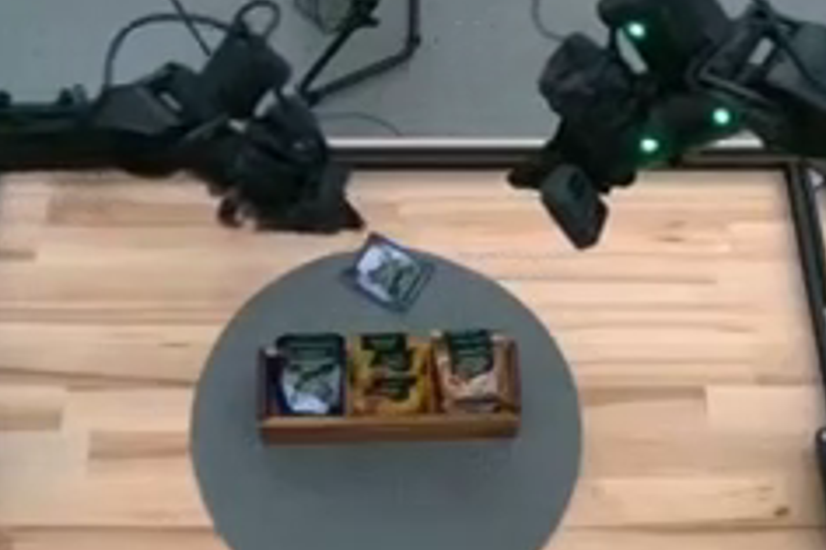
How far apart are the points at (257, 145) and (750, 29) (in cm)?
44.8
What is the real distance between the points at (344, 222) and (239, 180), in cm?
11.4
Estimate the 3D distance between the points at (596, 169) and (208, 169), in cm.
35.2
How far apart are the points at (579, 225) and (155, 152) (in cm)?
34.5
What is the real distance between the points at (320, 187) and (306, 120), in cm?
10.0
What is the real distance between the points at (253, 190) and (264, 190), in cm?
1.0
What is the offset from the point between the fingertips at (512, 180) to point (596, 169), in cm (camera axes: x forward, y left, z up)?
-8.5, -5.2, -0.3
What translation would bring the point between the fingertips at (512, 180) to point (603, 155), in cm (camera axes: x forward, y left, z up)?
-8.6, -5.7, 0.7
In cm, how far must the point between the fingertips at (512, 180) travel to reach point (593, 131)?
11.3
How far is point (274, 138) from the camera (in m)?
1.013
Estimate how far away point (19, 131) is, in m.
0.792
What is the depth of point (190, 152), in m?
0.929
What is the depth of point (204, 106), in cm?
93.5
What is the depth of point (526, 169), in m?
0.878
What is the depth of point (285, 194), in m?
1.021
